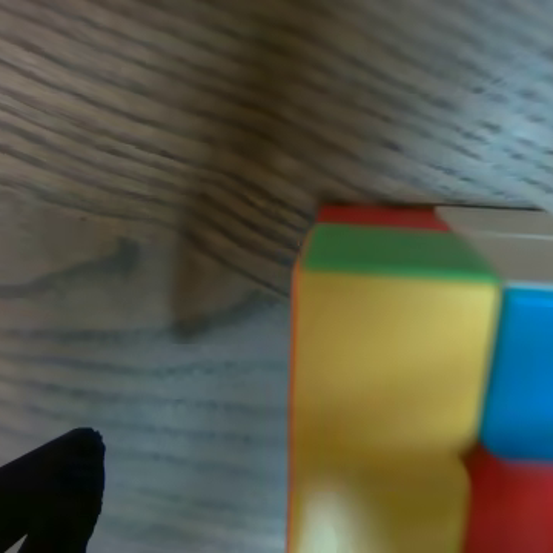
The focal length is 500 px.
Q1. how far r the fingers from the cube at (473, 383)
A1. The gap is 0.042 metres.

